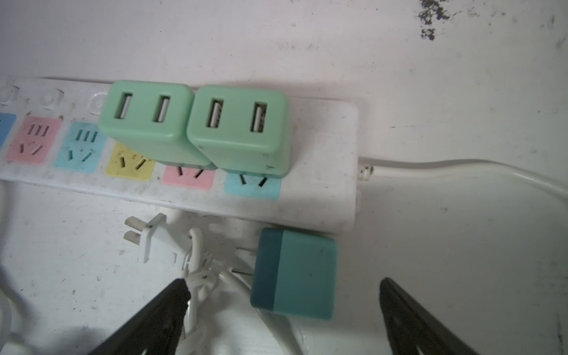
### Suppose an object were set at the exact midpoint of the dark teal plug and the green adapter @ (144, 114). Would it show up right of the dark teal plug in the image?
no

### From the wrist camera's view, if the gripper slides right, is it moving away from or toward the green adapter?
away from

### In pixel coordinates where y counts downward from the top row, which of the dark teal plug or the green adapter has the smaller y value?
the green adapter

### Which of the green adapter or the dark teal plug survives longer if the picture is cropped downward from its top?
the dark teal plug

